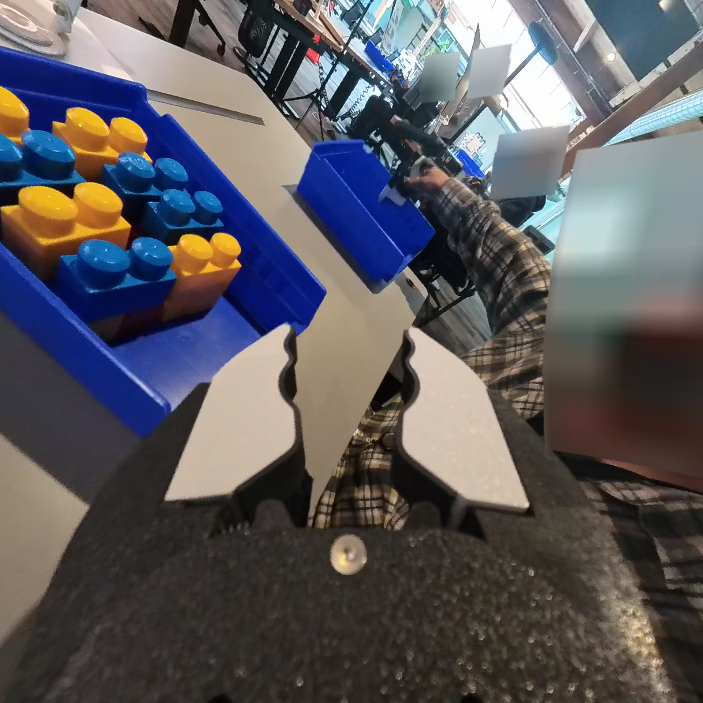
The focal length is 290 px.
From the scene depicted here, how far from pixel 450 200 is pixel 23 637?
2.581 ft

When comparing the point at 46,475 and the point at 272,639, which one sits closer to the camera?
the point at 272,639

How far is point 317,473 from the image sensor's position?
33.4 cm

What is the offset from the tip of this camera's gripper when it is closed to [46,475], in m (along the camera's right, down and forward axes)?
(-0.202, 0.092, 0.053)

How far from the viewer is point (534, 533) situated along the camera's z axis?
0.06 m

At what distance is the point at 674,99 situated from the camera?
11.928 feet

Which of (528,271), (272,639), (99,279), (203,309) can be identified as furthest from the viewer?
(528,271)

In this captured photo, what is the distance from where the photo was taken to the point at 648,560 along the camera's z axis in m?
0.22

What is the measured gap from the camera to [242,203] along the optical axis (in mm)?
320

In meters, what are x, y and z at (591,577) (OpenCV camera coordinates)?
(0.041, 0.039, 0.051)

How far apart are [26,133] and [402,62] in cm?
524.5

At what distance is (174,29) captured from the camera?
1916mm

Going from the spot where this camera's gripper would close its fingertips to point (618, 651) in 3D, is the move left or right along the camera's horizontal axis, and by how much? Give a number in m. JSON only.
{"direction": "right", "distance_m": 0.040}

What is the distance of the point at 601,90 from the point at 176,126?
7.40 metres

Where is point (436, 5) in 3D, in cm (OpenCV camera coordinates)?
(129.7, -529.0, 451.2)

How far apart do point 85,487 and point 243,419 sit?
21.6 centimetres

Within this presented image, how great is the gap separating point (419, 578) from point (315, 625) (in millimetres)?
17

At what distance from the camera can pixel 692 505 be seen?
0.22 m

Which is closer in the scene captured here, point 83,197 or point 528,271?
point 83,197

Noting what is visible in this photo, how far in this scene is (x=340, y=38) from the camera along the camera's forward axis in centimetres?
255.5

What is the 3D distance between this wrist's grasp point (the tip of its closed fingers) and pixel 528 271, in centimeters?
53.0

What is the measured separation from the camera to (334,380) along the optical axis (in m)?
0.42

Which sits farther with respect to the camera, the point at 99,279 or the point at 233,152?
the point at 233,152

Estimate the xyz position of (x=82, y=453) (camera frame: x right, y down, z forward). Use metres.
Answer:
(-0.195, 0.074, 0.213)

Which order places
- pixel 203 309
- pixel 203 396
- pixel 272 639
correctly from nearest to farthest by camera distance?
pixel 272 639 → pixel 203 396 → pixel 203 309

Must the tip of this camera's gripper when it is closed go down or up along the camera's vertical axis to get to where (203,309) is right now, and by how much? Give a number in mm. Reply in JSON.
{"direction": "up", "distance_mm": 38}

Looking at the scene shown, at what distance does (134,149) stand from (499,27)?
6.99 metres
